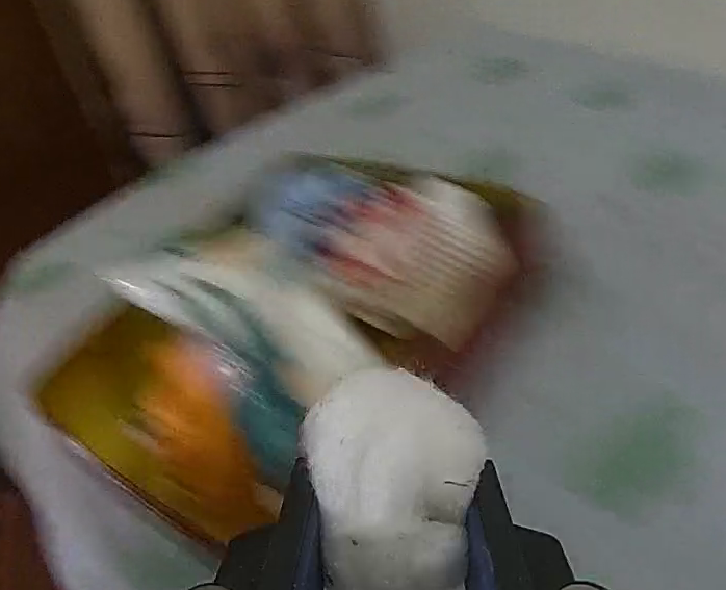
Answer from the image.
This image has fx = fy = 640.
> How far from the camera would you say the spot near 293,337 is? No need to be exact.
26cm.
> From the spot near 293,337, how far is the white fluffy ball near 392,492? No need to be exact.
17cm.
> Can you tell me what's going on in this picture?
A dark gripper holds a fluffy white wad above a pale surface with green spots, where some colorful items appear blurred by motion.
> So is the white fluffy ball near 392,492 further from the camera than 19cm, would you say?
No.
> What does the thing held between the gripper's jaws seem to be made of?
It looks like soft, fluffy white fiber, such as cotton.
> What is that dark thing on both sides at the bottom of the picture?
Those are the jaws of the gripper.
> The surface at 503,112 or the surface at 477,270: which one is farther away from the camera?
The surface at 503,112.
